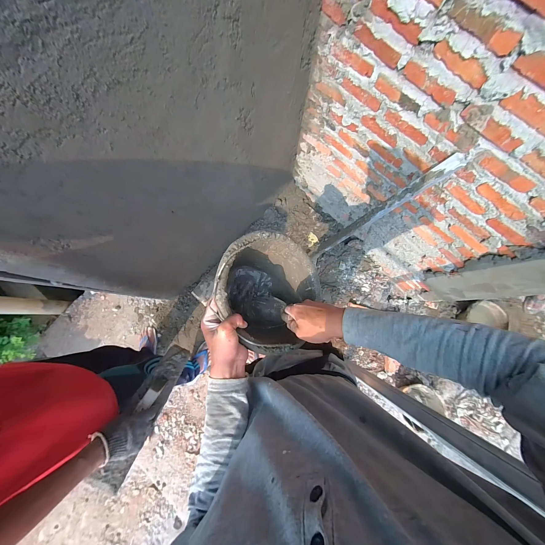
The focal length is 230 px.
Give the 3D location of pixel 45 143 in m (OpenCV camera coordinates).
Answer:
(-0.408, -0.232, 0.411)

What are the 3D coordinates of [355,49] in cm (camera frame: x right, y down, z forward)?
(23.7, -63.7, 65.4)

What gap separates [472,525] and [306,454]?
134 millimetres

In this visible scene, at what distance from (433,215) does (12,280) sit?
133.1 cm

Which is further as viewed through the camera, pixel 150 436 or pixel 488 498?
pixel 150 436

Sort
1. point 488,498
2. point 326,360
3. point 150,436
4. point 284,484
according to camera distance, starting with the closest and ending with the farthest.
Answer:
point 488,498 → point 284,484 → point 326,360 → point 150,436

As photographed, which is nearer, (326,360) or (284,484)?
(284,484)

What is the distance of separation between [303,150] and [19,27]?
3.372 ft

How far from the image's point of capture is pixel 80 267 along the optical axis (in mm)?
674

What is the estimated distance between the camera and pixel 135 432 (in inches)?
23.40

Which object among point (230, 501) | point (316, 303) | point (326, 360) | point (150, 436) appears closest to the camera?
point (230, 501)

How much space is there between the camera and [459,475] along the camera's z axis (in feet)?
0.60

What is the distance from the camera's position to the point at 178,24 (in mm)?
432

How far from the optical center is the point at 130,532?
131.1cm

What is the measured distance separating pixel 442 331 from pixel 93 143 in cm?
69.6

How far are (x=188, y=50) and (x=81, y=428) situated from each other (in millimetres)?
880

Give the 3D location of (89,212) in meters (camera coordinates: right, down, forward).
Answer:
(-0.456, -0.149, 0.569)

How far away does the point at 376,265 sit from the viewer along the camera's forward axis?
147.7 centimetres

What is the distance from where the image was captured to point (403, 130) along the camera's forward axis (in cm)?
72.9

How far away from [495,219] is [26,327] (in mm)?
2254

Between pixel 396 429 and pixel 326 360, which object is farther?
pixel 326 360

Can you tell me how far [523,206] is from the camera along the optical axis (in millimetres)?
647

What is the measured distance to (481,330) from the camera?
27.4 cm
